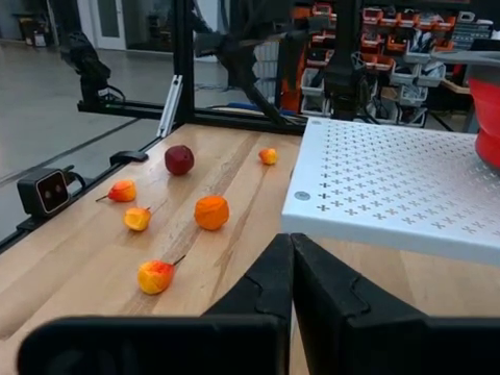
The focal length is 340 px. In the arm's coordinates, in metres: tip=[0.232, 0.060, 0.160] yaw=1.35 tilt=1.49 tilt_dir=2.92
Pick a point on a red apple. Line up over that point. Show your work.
Red apple: pixel (178, 156)
Spot straight below the gripper: below the picture
Offset right in the picture ~ -0.128 m
Offset up in the picture ~ 0.411 m
Picture right, in the arm's axes = (cos(yaw), sin(yaw)) = (cos(1.35), sin(1.35)) = (0.219, 0.976)
Picture up, in the arm's axes = (-sin(yaw), cos(yaw)) = (-0.976, 0.219)
Move = offset right * picture right + offset up * picture up = -0.128 * (0.219, 0.976) + 0.411 * (-0.976, 0.219) = (-0.429, -0.035) m
Goal = tip + move = (0.232, 0.060) + (-0.429, -0.035) = (-0.197, 0.025) m
Distance to move = sqrt((-0.429)**2 + (-0.035)**2) = 0.430 m
Lined up before moving (within 0.02 m)? 0.430 >= 0.02, so no
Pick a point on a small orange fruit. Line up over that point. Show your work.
Small orange fruit: pixel (210, 209)
Spot straight below the gripper: below the picture
Offset right in the picture ~ -0.059 m
Offset up in the picture ~ 0.257 m
Picture right, in the arm's axes = (cos(yaw), sin(yaw)) = (cos(1.35), sin(1.35)) = (0.219, 0.976)
Picture up, in the arm's axes = (-sin(yaw), cos(yaw)) = (-0.976, 0.219)
Move = offset right * picture right + offset up * picture up = -0.059 * (0.219, 0.976) + 0.257 * (-0.976, 0.219) = (-0.264, -0.001) m
Goal = tip + move = (0.232, 0.060) + (-0.264, -0.001) = (-0.032, 0.059) m
Distance to move = sqrt((-0.264)**2 + (-0.001)**2) = 0.264 m
Lined up before moving (within 0.02 m)? 0.264 >= 0.02, so no
